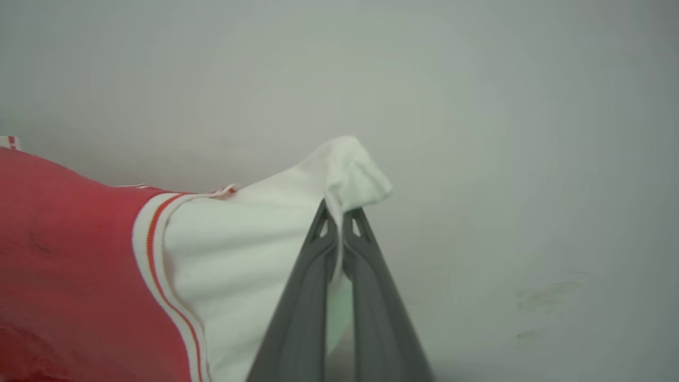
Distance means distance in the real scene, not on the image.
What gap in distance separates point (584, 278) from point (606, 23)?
0.341 metres

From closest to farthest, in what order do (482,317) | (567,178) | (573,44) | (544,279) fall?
1. (573,44)
2. (567,178)
3. (544,279)
4. (482,317)

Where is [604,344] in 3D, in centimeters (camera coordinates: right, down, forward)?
(48.8, 28.7, 43.8)

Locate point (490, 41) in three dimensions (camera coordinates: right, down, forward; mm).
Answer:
(140, -135, 234)

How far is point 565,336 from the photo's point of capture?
0.426 meters

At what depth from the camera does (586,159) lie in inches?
11.12

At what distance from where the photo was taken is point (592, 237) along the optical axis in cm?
33.1

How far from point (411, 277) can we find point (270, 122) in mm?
279

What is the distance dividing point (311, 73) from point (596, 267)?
1.540ft

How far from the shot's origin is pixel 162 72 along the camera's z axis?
25.0 centimetres

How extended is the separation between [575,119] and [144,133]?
46.3cm

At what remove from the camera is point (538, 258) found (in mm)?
347

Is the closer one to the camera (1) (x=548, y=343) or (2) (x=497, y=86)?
(2) (x=497, y=86)

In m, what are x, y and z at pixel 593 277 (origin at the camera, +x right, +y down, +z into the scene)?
(0.377, 0.133, 0.362)

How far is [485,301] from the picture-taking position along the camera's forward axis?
38.7 cm

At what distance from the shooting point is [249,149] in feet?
0.933

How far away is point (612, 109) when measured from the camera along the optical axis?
257mm

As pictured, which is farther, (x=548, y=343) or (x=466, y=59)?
(x=548, y=343)

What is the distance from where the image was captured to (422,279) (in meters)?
0.369

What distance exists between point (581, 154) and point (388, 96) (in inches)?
9.07

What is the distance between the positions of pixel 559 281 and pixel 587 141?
219 mm

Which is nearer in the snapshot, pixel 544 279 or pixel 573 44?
pixel 573 44

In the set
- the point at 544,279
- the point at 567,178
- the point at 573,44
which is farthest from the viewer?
the point at 544,279
